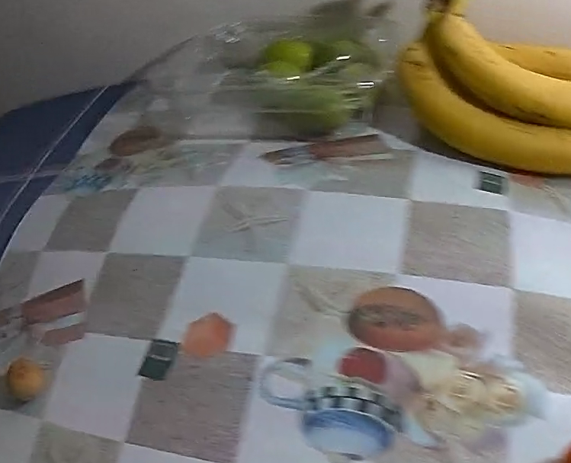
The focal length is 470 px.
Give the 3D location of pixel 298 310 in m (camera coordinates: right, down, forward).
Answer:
(0.007, 0.044, 0.262)

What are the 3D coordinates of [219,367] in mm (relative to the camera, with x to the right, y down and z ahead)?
(-37, 72, 246)

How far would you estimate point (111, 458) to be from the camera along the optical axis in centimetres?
22.1

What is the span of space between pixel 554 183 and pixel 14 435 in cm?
40.4

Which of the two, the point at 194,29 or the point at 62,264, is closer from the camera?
the point at 62,264

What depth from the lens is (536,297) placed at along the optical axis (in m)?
0.240

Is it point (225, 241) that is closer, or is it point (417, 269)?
point (417, 269)

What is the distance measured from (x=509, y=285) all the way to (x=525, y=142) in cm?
11.6

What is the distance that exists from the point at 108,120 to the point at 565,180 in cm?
42.6

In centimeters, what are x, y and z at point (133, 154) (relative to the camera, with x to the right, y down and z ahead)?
(-13.7, -7.5, 40.5)

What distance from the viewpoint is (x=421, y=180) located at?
316 mm

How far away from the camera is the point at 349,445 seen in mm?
204

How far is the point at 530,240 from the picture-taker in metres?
0.267

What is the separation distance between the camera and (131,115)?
0.460 m

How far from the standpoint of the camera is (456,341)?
0.231 m

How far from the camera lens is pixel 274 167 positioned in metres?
0.350

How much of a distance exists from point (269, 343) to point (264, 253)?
2.51 inches

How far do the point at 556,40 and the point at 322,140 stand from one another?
9.29 inches

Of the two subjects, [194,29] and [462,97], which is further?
[194,29]

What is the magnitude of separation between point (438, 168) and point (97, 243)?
251 mm

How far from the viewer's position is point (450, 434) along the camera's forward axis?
198 millimetres

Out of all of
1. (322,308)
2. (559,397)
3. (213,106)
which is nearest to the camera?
(559,397)

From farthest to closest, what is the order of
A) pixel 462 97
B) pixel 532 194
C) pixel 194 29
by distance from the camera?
pixel 194 29
pixel 462 97
pixel 532 194
